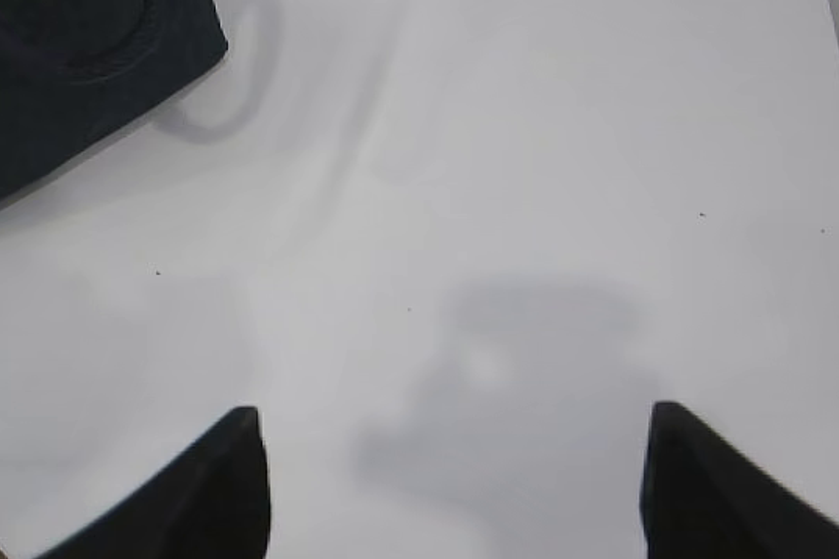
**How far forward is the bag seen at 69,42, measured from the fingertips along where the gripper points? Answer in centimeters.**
26.7

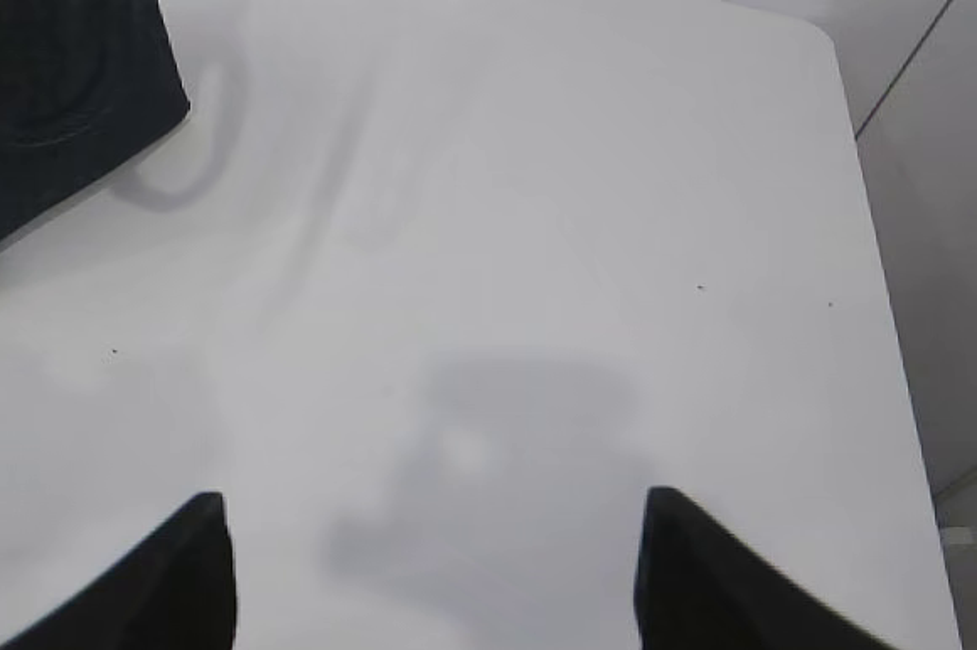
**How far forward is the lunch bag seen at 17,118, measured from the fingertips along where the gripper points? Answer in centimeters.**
27.0

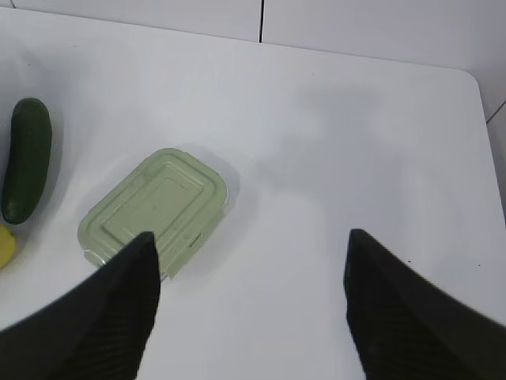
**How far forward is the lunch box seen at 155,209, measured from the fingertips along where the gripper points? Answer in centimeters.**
23.8

